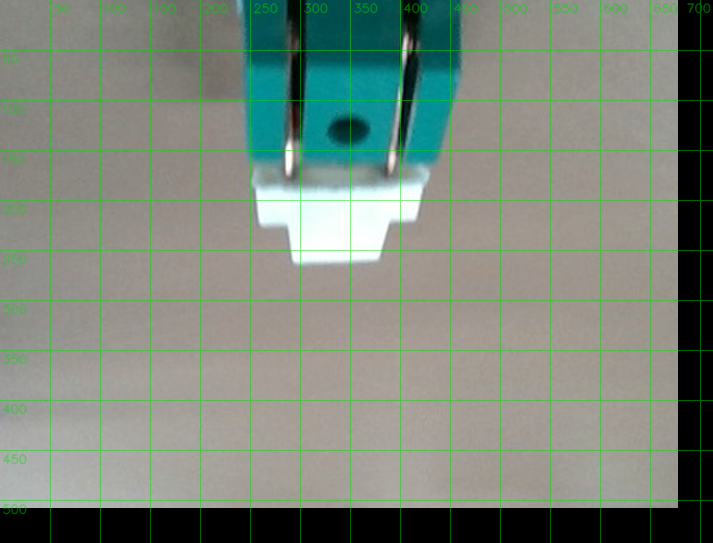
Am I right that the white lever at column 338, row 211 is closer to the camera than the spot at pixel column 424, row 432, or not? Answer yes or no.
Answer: Yes.
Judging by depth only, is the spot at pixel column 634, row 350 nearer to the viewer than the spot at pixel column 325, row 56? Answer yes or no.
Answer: No.
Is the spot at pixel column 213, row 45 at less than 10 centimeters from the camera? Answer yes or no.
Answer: No.
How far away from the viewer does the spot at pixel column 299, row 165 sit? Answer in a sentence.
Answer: Along the camera's viewing axis, the spot at pixel column 299, row 165 is 16 centimeters out.
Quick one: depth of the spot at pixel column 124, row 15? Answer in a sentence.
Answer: Relative to the camera, the spot at pixel column 124, row 15 sits at a depth of 18 centimeters.
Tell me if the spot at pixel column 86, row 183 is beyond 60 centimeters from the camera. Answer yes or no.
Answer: No.
